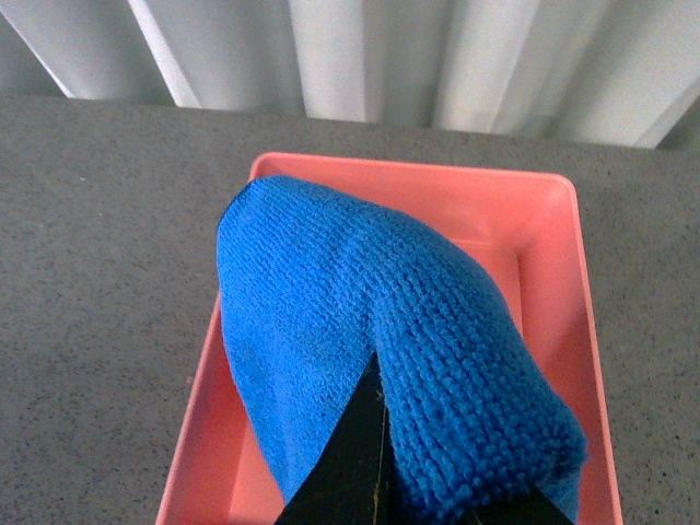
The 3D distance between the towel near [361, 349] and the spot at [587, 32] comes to 464 mm.
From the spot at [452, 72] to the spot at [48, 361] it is 490 mm.
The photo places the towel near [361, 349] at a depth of 98 mm.
